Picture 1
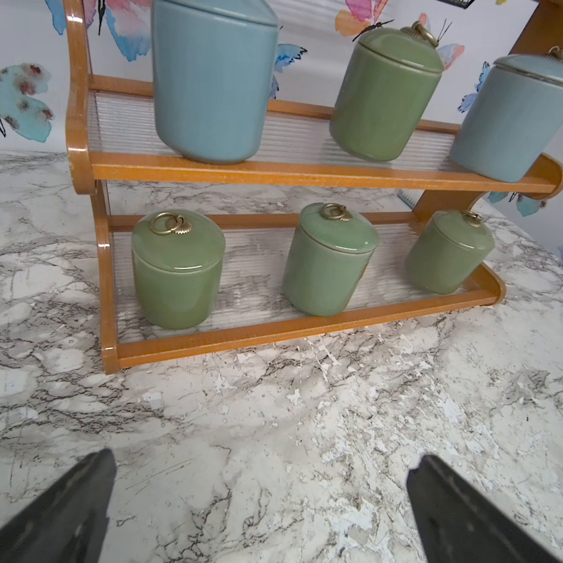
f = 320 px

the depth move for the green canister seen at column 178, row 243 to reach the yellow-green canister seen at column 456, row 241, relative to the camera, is farther
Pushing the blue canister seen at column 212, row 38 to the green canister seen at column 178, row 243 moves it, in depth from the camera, farther
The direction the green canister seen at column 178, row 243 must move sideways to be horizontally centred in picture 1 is right.
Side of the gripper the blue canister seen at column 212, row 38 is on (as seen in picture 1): left
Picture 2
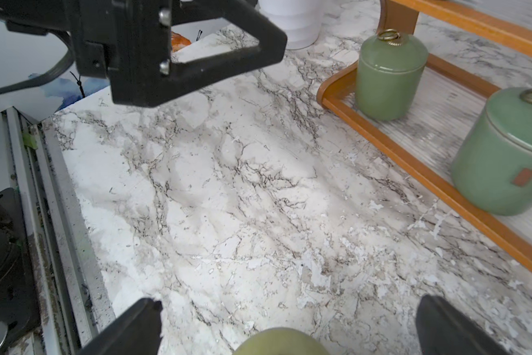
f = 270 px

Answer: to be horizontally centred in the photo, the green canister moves left.
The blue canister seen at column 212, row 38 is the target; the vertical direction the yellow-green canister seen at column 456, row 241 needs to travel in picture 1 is up.
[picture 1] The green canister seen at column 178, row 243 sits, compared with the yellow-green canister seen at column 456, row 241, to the left in the photo.
